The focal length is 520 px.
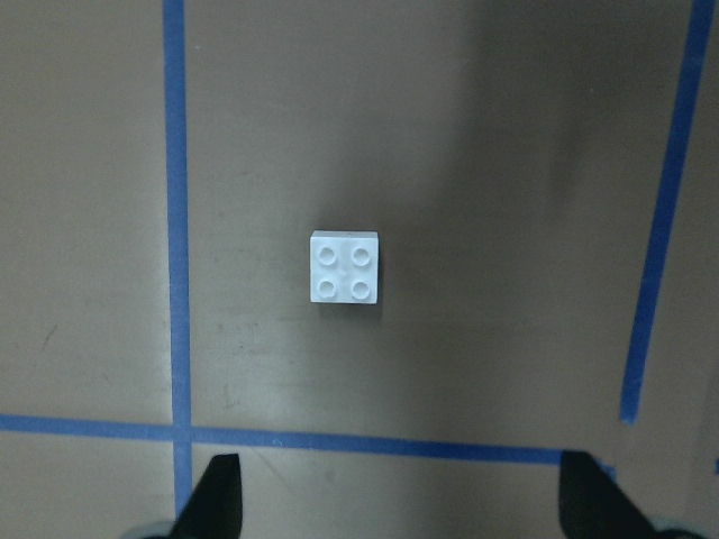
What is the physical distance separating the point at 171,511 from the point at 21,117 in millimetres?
227

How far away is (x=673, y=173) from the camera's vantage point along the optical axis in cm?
25.5

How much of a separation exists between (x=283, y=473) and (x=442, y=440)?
0.091m

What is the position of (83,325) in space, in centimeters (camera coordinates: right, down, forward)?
(-14.9, 2.9, 27.8)

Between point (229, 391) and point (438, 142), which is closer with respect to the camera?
point (438, 142)

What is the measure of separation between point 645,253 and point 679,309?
3.6 cm

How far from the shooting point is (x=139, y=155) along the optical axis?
10.13 inches

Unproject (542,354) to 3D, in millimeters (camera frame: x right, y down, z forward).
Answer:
(95, 44, 277)

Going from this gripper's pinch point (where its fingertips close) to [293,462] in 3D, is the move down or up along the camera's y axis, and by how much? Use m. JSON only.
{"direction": "down", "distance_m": 0.050}

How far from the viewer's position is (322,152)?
25.6cm

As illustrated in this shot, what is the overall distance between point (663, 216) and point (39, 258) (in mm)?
318

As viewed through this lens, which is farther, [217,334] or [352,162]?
[217,334]

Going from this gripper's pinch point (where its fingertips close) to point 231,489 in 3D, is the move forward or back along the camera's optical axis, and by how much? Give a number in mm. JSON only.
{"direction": "back", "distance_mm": 26}

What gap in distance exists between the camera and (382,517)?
0.300 metres

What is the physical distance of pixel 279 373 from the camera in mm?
282

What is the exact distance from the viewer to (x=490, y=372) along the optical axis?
11.01 inches

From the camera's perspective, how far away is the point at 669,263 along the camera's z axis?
0.869ft

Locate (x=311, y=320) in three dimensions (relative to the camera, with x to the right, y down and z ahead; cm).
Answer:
(-2.7, 2.6, 27.6)

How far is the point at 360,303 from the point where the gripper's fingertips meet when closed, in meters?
0.121

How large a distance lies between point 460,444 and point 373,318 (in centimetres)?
8.7

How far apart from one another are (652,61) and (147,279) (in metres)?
0.269

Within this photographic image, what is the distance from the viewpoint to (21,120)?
25.4 centimetres

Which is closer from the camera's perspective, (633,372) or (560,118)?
(560,118)

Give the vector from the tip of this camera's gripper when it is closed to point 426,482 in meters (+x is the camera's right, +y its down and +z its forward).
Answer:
(0.024, 0.062, 0.135)

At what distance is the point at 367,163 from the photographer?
0.257m
